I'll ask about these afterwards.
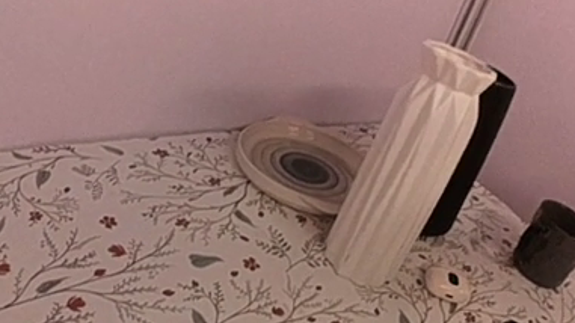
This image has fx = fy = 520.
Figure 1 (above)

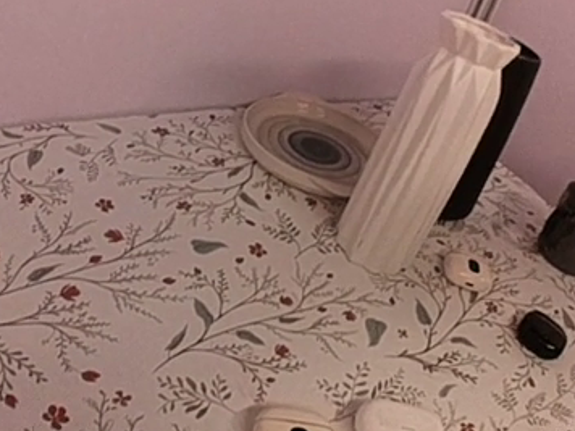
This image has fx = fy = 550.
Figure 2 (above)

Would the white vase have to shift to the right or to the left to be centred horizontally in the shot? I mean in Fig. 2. Left.
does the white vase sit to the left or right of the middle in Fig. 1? Right.
